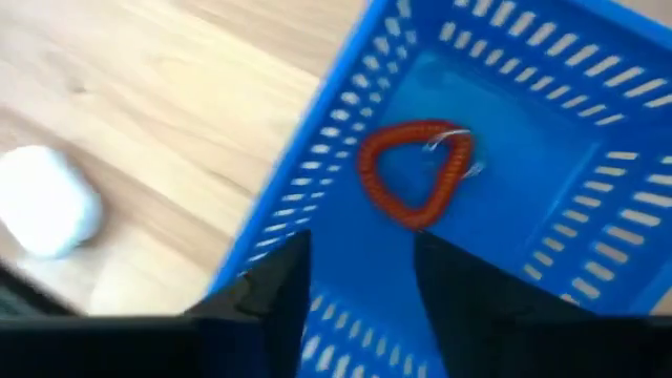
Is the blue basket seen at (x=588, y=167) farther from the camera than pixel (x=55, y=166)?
no

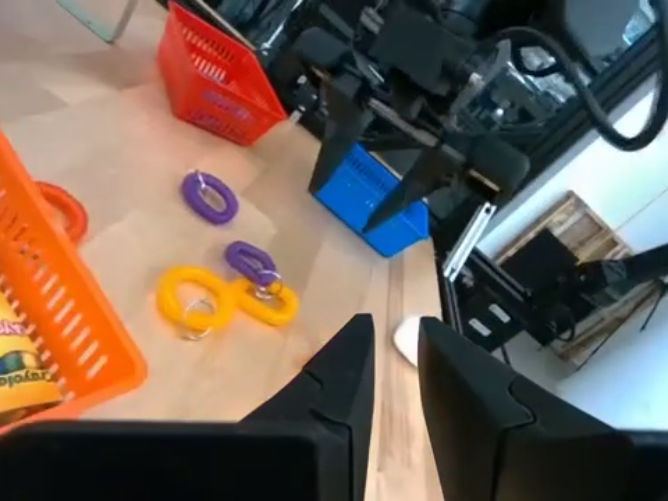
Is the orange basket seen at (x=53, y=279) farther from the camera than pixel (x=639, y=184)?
no

